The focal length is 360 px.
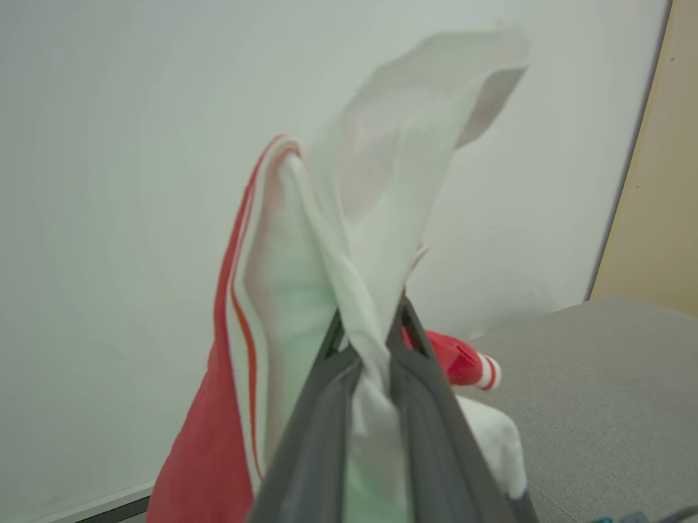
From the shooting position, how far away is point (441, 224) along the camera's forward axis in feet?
3.035

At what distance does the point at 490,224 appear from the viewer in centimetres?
102.7

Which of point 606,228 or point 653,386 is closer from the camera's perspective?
point 653,386

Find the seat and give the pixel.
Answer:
[626,391]

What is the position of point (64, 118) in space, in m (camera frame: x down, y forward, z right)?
(-0.199, 0.499, -0.393)

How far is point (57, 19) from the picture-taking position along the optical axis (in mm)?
468

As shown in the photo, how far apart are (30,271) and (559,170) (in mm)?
1360

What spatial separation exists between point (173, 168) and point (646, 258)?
1.583 metres

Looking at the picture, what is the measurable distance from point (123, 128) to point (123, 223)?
14.2 centimetres

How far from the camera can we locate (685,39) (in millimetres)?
1105

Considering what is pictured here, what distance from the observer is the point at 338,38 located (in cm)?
67.0

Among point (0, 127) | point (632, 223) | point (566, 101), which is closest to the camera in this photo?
point (0, 127)

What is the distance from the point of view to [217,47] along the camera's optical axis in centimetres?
57.5

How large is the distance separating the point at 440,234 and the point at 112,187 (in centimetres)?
71.3

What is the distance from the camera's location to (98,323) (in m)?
0.578

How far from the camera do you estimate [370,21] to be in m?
0.692

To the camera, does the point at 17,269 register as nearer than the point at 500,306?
Yes

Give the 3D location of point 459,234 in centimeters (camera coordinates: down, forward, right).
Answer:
(-7.5, 96.8, 30.5)
